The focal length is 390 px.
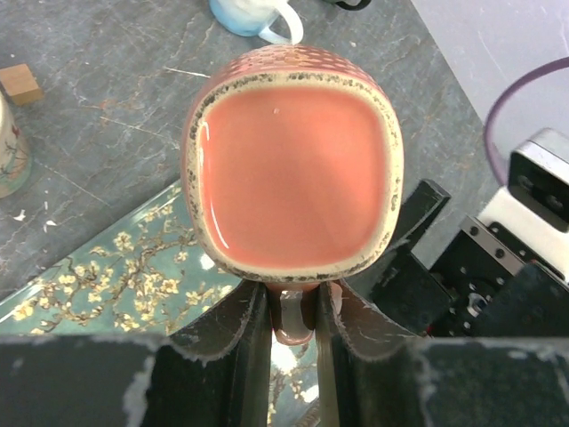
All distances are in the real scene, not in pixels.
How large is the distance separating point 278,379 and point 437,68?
0.51m

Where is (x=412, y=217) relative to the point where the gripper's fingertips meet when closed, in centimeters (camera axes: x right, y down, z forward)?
(7.7, -1.7, 9.0)

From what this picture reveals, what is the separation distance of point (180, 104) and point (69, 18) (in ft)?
0.44

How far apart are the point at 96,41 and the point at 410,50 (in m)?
0.43

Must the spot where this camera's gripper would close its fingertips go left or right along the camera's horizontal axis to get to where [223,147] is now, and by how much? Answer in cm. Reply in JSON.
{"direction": "left", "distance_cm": 1.7}

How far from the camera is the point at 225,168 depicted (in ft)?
0.29

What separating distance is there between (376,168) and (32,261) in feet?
1.24

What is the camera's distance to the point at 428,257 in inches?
21.41

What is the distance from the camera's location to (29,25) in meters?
0.38

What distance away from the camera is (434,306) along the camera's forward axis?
0.24m

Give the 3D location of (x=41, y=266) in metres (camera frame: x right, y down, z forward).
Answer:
(-0.226, 0.049, 0.364)

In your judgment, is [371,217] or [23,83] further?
[23,83]

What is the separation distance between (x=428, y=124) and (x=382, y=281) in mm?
396

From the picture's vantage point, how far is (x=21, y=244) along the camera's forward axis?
361 millimetres

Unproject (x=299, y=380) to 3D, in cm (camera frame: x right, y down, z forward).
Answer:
(1.7, 19.3, 44.2)

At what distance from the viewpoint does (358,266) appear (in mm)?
96

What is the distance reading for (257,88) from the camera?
0.276 ft

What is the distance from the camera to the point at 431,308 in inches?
9.54

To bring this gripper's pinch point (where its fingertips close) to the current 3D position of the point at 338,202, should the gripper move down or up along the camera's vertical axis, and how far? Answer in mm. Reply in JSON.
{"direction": "up", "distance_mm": 22}

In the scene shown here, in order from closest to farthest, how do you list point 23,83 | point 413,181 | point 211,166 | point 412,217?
point 211,166 < point 412,217 < point 23,83 < point 413,181

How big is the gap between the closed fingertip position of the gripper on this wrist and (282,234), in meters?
0.06

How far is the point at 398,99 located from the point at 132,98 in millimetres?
361

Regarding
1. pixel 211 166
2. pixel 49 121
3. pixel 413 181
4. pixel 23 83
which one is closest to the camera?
pixel 211 166

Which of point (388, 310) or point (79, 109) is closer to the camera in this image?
point (388, 310)

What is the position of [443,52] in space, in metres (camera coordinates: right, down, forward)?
(0.262, -0.264, 0.620)

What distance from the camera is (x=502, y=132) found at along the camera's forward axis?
0.64m
